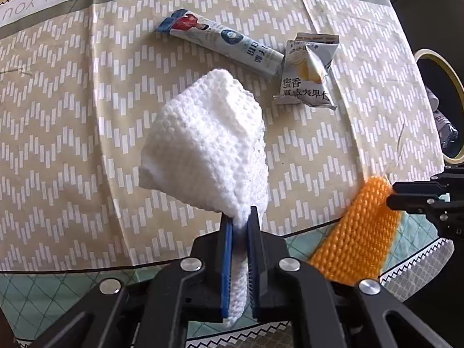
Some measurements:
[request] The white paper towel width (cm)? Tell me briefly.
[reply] Maybe 6.4 centimetres.
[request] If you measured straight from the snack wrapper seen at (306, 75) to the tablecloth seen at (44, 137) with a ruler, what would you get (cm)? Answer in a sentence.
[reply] The distance is about 25.5 centimetres.
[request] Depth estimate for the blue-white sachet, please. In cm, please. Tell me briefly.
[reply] Approximately 21.6 centimetres.
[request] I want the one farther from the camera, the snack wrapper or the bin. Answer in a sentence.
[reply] The bin sits farther back.
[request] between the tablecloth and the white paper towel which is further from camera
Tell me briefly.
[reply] The tablecloth, by depth.
